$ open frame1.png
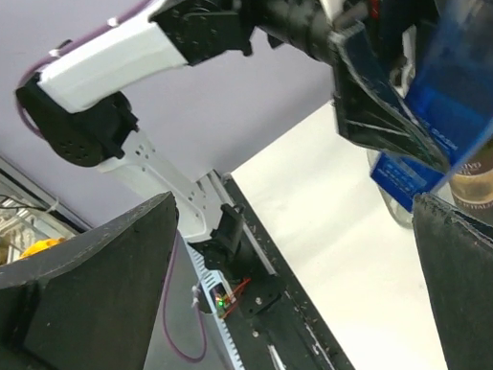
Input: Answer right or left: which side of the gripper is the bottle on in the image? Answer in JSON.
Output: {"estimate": "right"}
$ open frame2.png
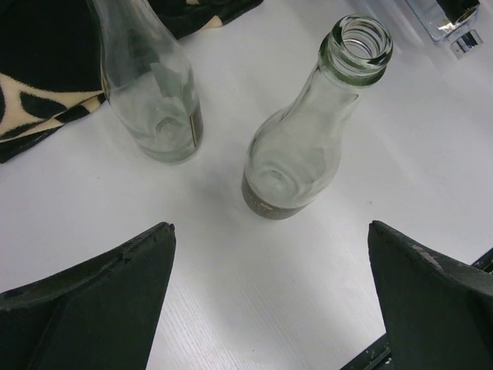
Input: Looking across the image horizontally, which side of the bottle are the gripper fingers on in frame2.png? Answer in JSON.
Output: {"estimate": "right"}
